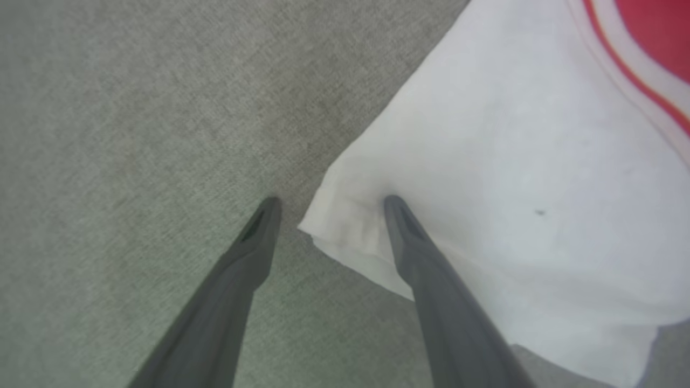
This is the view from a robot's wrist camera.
i need the depth for the point at <278, 141>
Reply in plain English.
Measured from the camera, the point at <278, 141> is 3.7 inches away.
Length of the straight line joining the point at <337, 318> and the bare grey tabletop at <107, 135>? Reply in plain English.
The point at <337, 318> and the bare grey tabletop at <107, 135> are 4.4 inches apart.
So is the point at <310, 16> further from the camera than 4.4 inches, would you say?
No
distance from camera to the bare grey tabletop at <107, 135>? Reply in plain English.
In this image, the depth of the bare grey tabletop at <107, 135> is roughly 3.9 inches.
Please report the distance between the lens and the point at <191, 121>. Reply in plain English.
The photo places the point at <191, 121> at a depth of 3.7 inches.
Depth to the point at <253, 48>, please. Reply in plain English.
The distance between the lens and the point at <253, 48> is 3.6 inches.
How far is it from the point at <310, 16> over to the point at <253, 48>? Reply in plain English.
The 3D distance between the point at <310, 16> and the point at <253, 48> comes to 0.9 inches.
